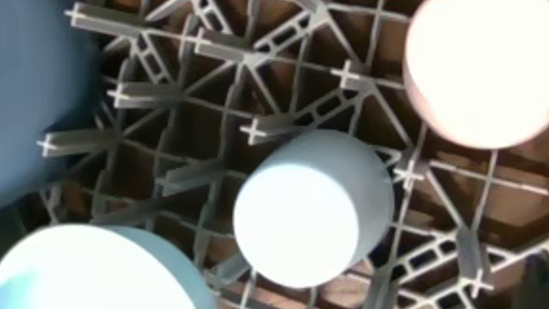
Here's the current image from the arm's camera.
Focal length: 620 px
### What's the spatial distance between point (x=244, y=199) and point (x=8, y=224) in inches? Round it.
8

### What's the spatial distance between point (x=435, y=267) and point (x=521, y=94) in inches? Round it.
6

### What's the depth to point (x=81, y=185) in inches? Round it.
16

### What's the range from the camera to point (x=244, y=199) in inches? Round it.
11

